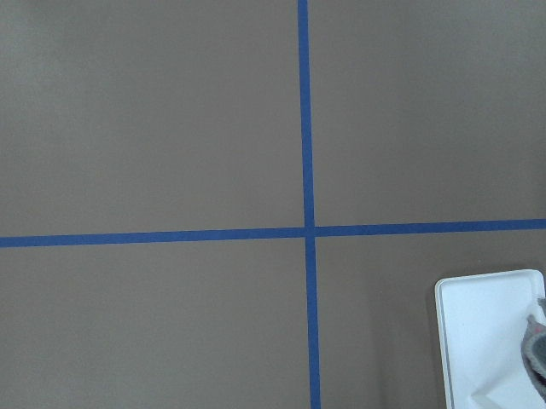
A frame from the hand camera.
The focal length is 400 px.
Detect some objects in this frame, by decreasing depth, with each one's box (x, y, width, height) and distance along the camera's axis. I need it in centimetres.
- white tray: [435, 270, 111, 139]; 38.8 cm
- gray cloth: [521, 299, 25, 102]; 23.1 cm

